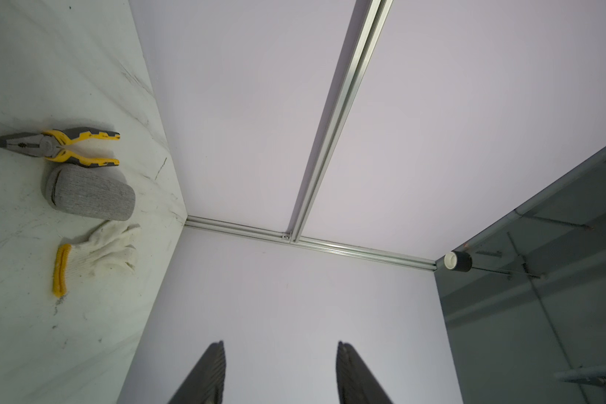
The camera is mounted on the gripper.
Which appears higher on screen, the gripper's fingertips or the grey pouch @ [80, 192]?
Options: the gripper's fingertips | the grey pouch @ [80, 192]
the grey pouch @ [80, 192]
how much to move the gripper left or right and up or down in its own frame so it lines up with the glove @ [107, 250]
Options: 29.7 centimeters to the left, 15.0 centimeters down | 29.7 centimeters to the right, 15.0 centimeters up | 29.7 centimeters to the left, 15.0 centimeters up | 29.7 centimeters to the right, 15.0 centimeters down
29.7 centimeters to the left, 15.0 centimeters down
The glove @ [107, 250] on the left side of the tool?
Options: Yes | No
Yes
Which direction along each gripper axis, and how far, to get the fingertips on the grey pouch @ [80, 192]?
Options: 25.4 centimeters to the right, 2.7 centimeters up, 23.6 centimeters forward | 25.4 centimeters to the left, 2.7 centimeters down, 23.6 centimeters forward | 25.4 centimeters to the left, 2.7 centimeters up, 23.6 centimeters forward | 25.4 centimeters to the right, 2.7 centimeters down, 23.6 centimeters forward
25.4 centimeters to the left, 2.7 centimeters down, 23.6 centimeters forward
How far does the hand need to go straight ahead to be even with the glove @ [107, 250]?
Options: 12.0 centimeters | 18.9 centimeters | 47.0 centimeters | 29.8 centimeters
29.8 centimeters
